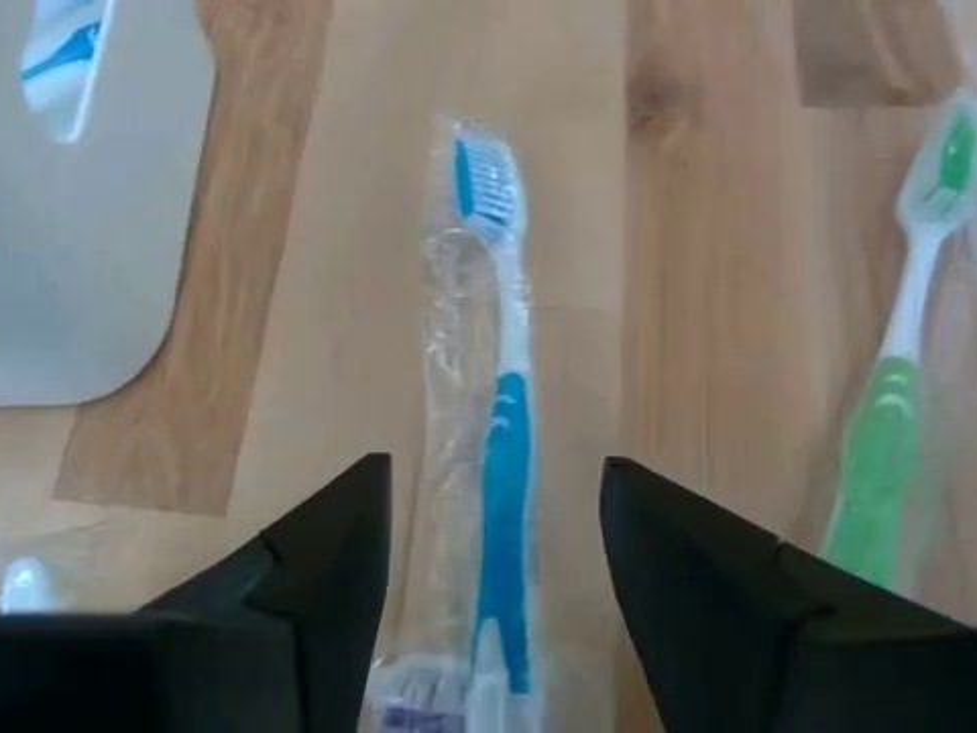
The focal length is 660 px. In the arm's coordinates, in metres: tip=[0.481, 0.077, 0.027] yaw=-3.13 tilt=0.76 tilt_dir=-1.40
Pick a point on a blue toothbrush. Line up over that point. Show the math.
Blue toothbrush: pixel (493, 459)
Where the gripper would land: (509, 517)
Gap right in the picture ~ -0.004 m
Gap up in the picture ~ 0.013 m
Picture right, in the arm's axes = (cos(yaw), sin(yaw)) = (cos(-3.13), sin(-3.13)) = (-1.000, -0.012)
Picture up, in the arm's axes = (-sin(yaw), cos(yaw)) = (0.012, -1.000)
Move = gap right * picture right + gap up * picture up = -0.004 * (-1.000, -0.012) + 0.013 * (0.012, -1.000) = (0.004, -0.013) m
Goal = tip + move = (0.481, 0.077) + (0.004, -0.013) = (0.485, 0.064) m
Length of the move = sqrt(0.004**2 + (-0.013)**2) = 0.014 m
Already lined up (within 0.02 m)? 0.014 < 0.02, so yes
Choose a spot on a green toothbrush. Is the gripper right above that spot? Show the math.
Green toothbrush: pixel (902, 387)
Where the gripper would land: (509, 517)
Gap right in the picture ~ 0.083 m
Gap up in the picture ~ 0.025 m
Picture right, in the arm's axes = (cos(yaw), sin(yaw)) = (cos(-3.13), sin(-3.13)) = (-1.000, -0.012)
Picture up, in the arm's axes = (-sin(yaw), cos(yaw)) = (0.012, -1.000)
Move = gap right * picture right + gap up * picture up = 0.083 * (-1.000, -0.012) + 0.025 * (0.012, -1.000) = (-0.083, -0.026) m
Goal = tip + move = (0.481, 0.077) + (-0.083, -0.026) = (0.398, 0.051) m
Length of the move = sqrt((-0.083)**2 + (-0.026)**2) = 0.087 m
Lined up (within 0.02 m)? 0.087 >= 0.02, so no
